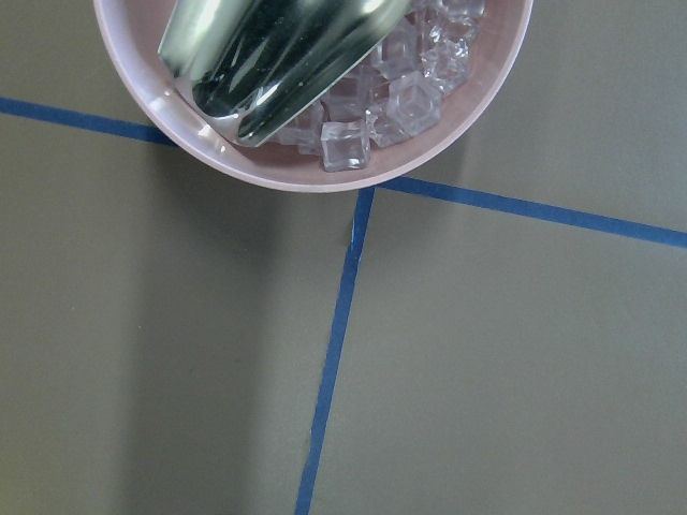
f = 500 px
From the camera's point of view, which is nearer: the spot at pixel (242, 107) or the spot at pixel (249, 351)?
Options: the spot at pixel (242, 107) | the spot at pixel (249, 351)
=> the spot at pixel (242, 107)
Camera distance of the spot at pixel (572, 496)?
Options: 34.8 cm | 64.5 cm | 18.7 cm | 119.8 cm
=> 34.8 cm
is the spot at pixel (523, 495) closer than 20 cm to the camera
Options: No | Yes
=> No
